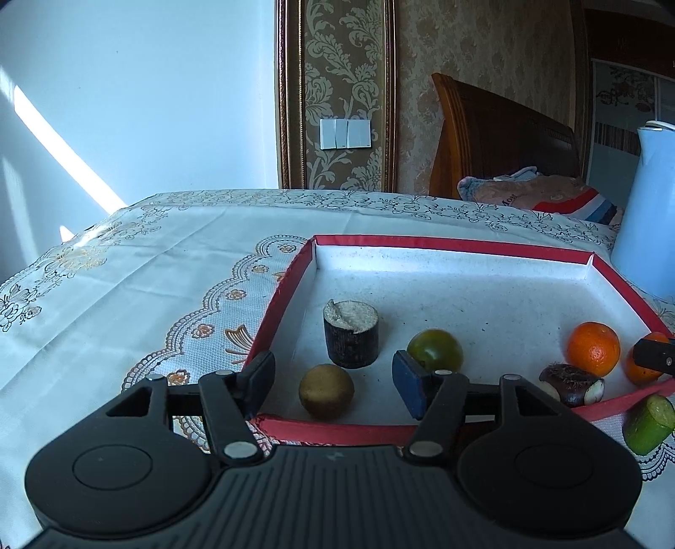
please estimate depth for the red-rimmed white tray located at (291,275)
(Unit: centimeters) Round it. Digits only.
23
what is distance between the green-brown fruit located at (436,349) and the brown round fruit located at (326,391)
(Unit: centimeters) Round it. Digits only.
6
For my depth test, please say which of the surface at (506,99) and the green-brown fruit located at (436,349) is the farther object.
surface at (506,99)
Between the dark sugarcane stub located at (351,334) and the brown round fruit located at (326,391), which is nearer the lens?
brown round fruit
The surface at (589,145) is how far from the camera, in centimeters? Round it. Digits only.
216
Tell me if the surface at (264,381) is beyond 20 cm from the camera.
no
